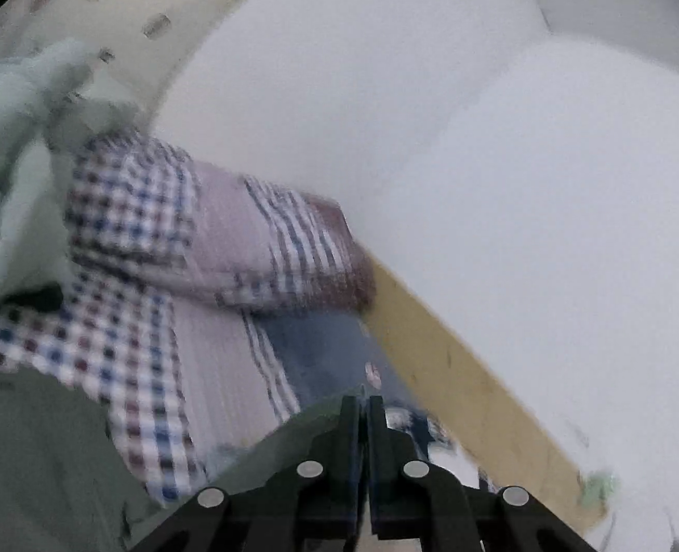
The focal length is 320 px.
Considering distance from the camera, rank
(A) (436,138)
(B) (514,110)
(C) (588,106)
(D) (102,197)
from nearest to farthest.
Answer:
(D) (102,197) → (C) (588,106) → (B) (514,110) → (A) (436,138)

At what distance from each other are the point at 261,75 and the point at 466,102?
1023mm

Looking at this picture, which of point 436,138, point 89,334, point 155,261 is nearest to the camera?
point 89,334

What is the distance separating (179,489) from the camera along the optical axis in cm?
33.8

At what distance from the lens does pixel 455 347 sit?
92.0cm

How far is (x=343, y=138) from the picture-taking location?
1.236m

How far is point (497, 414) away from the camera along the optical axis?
74.4 cm

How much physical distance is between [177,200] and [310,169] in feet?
2.225

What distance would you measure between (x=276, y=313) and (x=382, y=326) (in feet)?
1.231

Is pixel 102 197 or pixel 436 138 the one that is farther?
pixel 436 138

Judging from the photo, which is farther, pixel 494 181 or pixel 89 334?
pixel 494 181

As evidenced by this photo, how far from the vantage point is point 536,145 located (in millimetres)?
1060

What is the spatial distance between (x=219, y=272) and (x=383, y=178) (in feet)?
3.137

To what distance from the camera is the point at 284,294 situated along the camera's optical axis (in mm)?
904

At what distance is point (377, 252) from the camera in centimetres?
134.8

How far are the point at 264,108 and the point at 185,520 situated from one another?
3.961ft

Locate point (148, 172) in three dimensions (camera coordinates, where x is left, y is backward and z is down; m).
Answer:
(0.452, -0.638, -0.262)

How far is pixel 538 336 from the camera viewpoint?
2.625 ft

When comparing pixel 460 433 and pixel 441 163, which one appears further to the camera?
pixel 441 163

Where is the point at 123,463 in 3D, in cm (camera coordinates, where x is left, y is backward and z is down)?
(28.9, -29.3, 22.7)

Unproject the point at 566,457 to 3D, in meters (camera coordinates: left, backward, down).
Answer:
(-0.589, -0.572, 0.448)

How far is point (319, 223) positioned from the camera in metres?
1.002

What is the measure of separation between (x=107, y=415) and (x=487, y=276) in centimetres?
107.4
